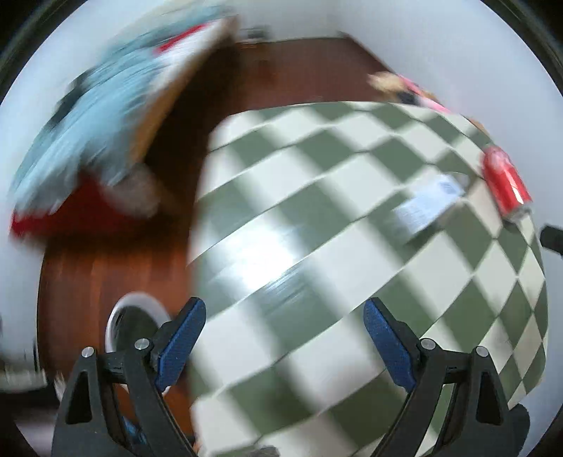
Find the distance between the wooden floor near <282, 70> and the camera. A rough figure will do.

123 cm

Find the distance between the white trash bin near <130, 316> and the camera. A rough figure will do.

45 cm

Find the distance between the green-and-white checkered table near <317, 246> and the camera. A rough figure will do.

24 cm

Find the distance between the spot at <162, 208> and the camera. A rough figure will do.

75 cm

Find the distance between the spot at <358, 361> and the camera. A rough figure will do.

19 cm

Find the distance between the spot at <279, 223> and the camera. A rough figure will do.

26 cm

